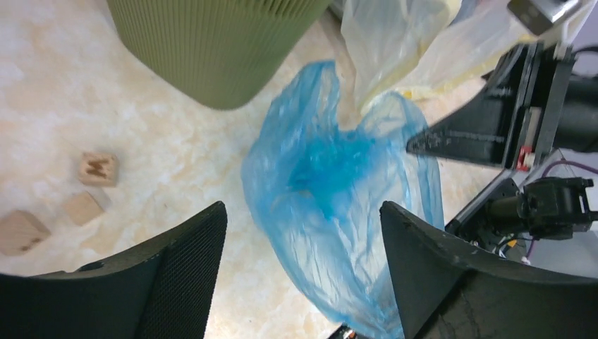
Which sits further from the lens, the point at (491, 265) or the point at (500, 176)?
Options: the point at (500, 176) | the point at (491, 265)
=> the point at (500, 176)
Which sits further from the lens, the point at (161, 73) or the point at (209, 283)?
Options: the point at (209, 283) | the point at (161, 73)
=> the point at (161, 73)
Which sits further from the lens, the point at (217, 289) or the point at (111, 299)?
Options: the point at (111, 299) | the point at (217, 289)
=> the point at (217, 289)
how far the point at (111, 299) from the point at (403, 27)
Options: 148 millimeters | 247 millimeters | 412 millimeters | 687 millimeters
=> 412 millimeters
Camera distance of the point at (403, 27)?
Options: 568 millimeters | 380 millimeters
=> 380 millimeters
